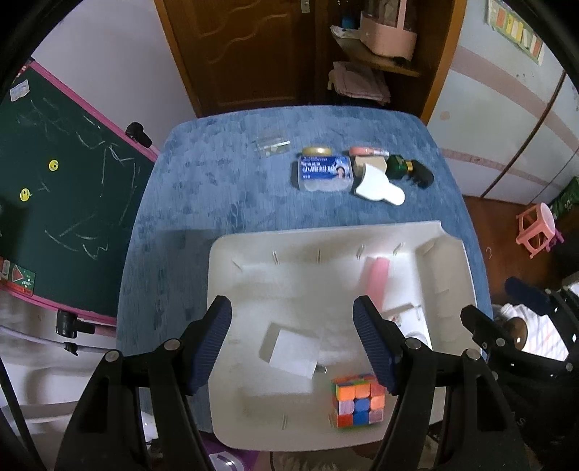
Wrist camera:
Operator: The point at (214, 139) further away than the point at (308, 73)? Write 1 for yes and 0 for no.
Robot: 0
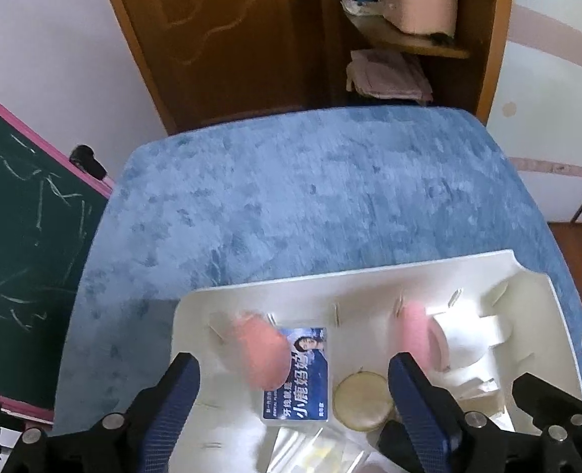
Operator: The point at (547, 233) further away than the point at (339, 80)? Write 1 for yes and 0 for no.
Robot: 0
